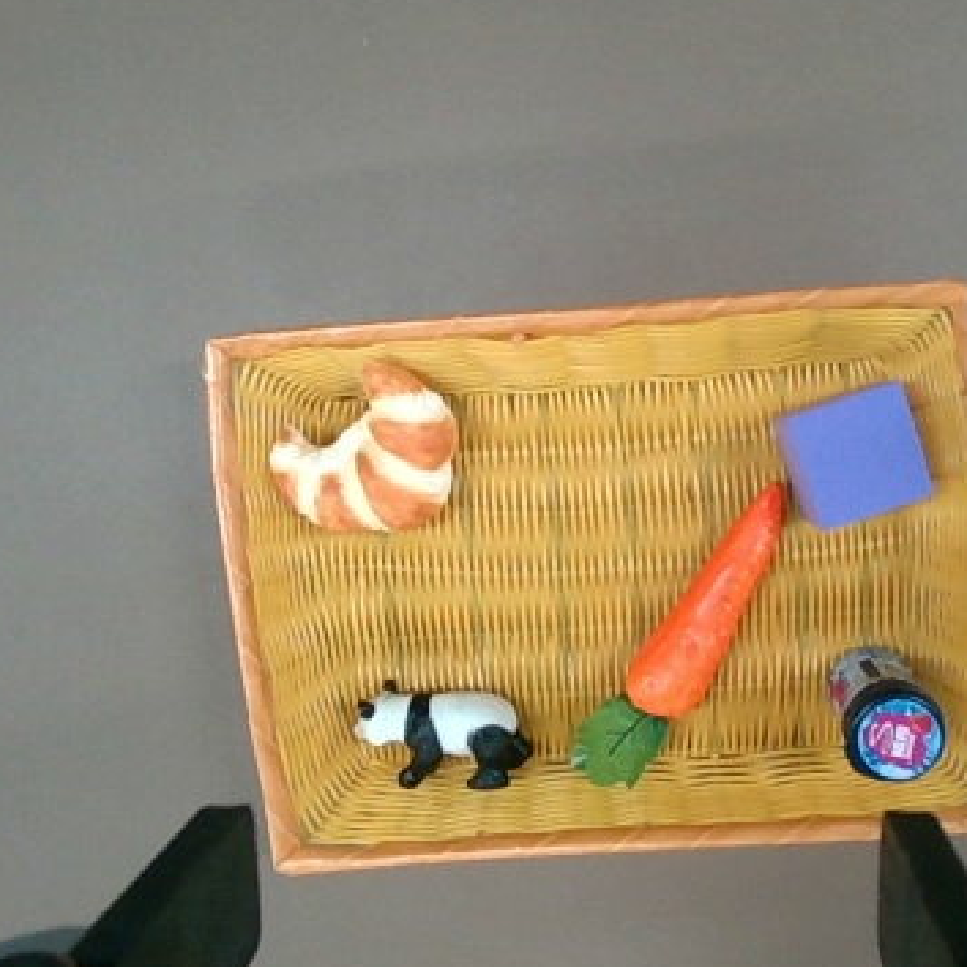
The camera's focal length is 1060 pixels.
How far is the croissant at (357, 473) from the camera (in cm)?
57.2
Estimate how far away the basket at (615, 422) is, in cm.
54.9
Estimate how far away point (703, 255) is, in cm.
59.5
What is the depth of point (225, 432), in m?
0.55
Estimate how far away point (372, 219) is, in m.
0.60
